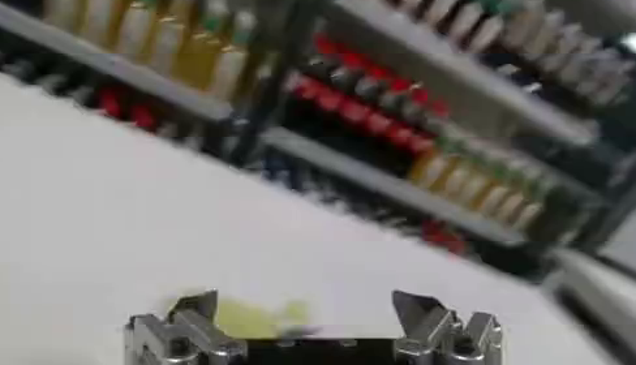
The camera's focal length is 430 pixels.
At what distance from the camera does the bottles at (164, 28) appear?
Depth: 90.8 centimetres.
dist the bottles at (164, 28) to pixel (538, 138)?
Just about 127.7 centimetres.
which one is more distant pixel (386, 170) or pixel (291, 59)
My answer is pixel (386, 170).
